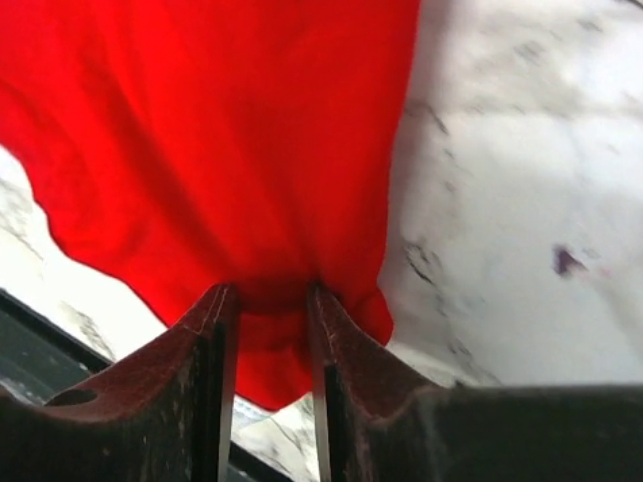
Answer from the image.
**Question:** Find the distance between the surface at (101,12) and the surface at (91,188). Answer in centimeters. Return JSON.
**Answer:** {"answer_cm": 5.4}

**Question:** I'd like to know which is nearer the camera: the surface at (519,27) or the surface at (101,12). Return JSON.
**Answer:** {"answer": "surface at (519,27)"}

**Question:** I'm checking: the surface at (387,370) further than 13cm from the camera? Return JSON.
**Answer:** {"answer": false}

**Question:** What distance separates the surface at (192,29) from the camera (centimeters)? Return JSON.
**Answer:** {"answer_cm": 12.1}

**Question:** Range to the surface at (366,219) (centimeters)? Return JSON.
**Answer:** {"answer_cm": 12.7}

**Question:** Pick the farther one: the surface at (91,188) or the surface at (524,343). Return JSON.
**Answer:** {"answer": "surface at (91,188)"}

**Question:** What's the length of the vector from the surface at (519,27) to the surface at (524,343) (centimeters)? Return JSON.
**Answer:** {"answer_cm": 7.3}

